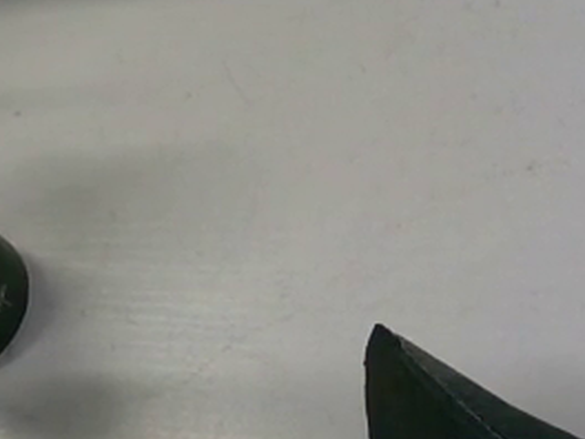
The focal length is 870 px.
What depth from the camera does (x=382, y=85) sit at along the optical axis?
0.333 m

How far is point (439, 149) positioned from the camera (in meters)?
0.318

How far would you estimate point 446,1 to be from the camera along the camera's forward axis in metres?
0.345

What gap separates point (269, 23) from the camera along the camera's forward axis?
0.352 metres

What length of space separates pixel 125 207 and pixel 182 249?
3.0 cm

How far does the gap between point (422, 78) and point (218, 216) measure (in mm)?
90

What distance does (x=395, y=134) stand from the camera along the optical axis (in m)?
0.323

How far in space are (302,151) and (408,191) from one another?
0.041 meters

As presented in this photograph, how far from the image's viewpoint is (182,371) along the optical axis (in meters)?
0.293

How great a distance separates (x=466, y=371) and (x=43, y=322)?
14.7 centimetres

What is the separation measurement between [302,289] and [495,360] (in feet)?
0.215

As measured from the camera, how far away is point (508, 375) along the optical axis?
0.280 metres

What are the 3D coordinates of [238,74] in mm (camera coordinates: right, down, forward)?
(-22, -57, 344)

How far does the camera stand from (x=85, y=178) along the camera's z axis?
0.332 meters

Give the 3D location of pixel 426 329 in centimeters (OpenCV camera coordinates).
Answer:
(4.2, 3.6, 29.0)

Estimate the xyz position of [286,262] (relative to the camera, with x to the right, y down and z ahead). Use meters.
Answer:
(-0.003, 0.015, 0.306)

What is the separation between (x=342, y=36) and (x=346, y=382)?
13.7 cm

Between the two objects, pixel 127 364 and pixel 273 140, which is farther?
pixel 273 140

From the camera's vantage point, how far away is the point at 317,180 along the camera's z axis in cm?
31.8

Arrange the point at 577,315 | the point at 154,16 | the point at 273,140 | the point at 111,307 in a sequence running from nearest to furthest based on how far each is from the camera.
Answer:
the point at 577,315 → the point at 111,307 → the point at 273,140 → the point at 154,16

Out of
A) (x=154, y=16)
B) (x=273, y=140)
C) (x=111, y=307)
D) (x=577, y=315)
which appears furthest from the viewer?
(x=154, y=16)

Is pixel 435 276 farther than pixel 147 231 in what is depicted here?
No

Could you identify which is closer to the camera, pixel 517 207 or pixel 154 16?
pixel 517 207
